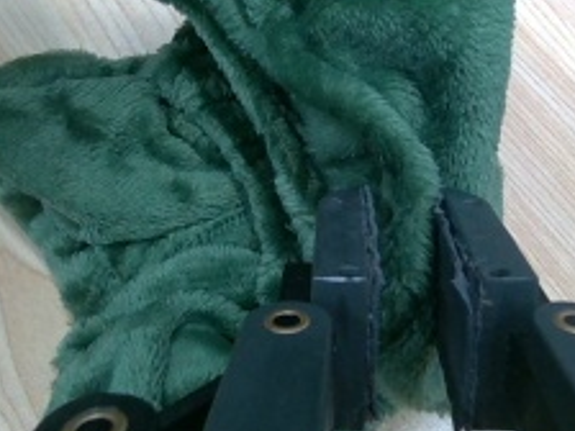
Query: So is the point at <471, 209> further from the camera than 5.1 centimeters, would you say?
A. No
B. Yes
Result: B. Yes
